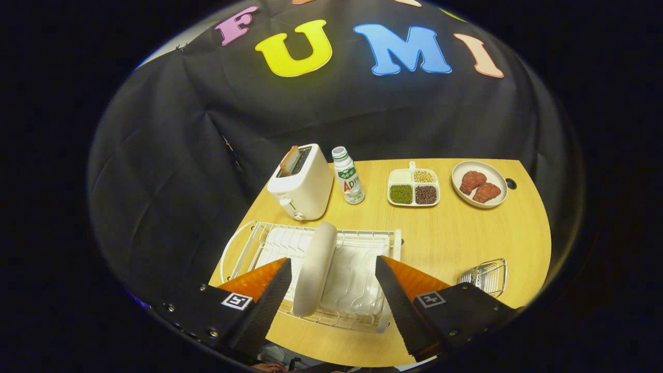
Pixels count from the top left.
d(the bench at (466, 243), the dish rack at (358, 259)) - 27 cm
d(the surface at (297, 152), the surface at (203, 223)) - 60 cm
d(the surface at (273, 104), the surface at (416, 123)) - 58 cm
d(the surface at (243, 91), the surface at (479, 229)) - 98 cm
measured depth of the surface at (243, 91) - 50 cm
